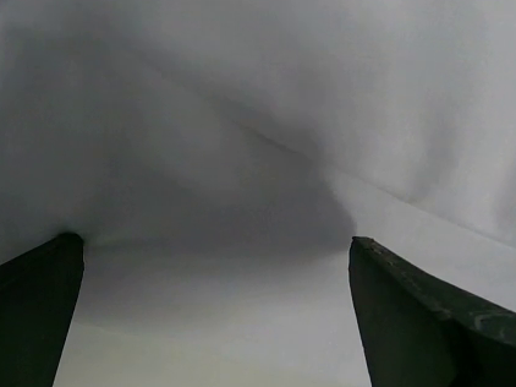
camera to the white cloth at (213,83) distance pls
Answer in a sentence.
The scene depth at the white cloth at (213,83) is 0.121 metres.
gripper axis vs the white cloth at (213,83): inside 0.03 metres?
No.
